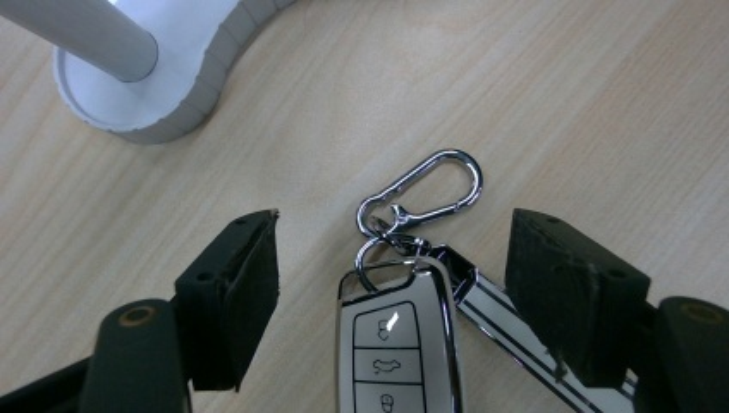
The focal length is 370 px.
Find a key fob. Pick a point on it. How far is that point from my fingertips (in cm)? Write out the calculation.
Where the fingertips would meet: at (396, 231), depth ≈ 11.4 cm
Key fob: at (398, 362), depth ≈ 11.0 cm
Ahead = object depth - fingertip depth = 11.0 - 11.4 = -0.4 cm
Right of the fingertips ≈ 0.0 cm
Down from the fingertips ≈ 3.8 cm
Total distance = √(ahead² + right² + down²) = √((-0.4)² + 0.0² + 3.8²) = 3.8 cm
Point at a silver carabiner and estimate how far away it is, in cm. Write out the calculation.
Location: (408, 219)
Opposite edges: (357, 226), (479, 166)
Size in pixels = √((479 - 357)² + (226 - 166)²) = 136 px
True size ≈ 4.8 cm
Distance = focal length × true size / size in pixels = 370 × 4.8 / 136 = 13.1 cm
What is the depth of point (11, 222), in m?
0.147
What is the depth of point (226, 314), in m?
0.066
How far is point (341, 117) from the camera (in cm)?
13.8
